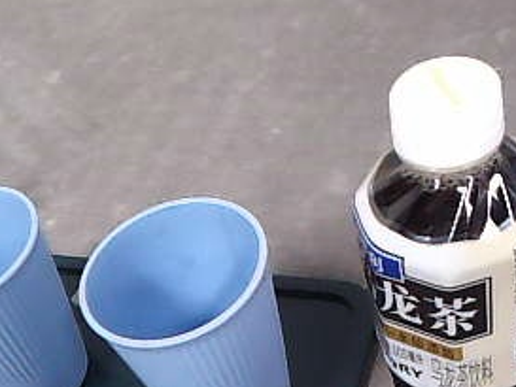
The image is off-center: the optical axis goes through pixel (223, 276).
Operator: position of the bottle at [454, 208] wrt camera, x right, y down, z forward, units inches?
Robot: (2.6, -0.8, 9.6)
